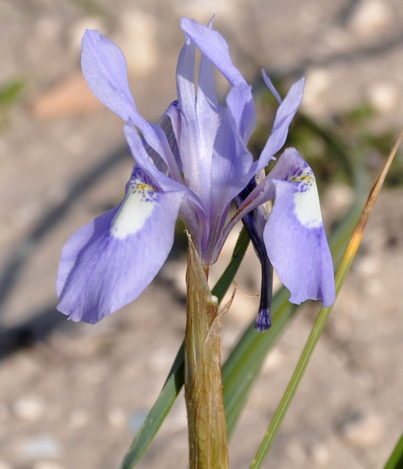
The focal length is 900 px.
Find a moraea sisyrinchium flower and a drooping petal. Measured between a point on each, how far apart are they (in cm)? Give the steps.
Moraea sisyrinchium flower: at (193, 185), depth ~ 12.3 cm
Drooping petal: at (298, 232), depth ~ 11.1 cm
Offset in the image plane ~ 1.5 cm
Depth offset = 12.3 - 11.1 = 1.2 cm
Total distance = sqrt(offset in the image plane**2 + depth offset**2) = sqrt(1.5**2 + 1.2**2) = 1.9 cm
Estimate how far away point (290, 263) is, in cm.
10.9
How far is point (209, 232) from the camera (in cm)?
12.1
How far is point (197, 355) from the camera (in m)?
0.118
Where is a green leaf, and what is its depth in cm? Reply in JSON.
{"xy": [178, 368], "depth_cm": 12.2}
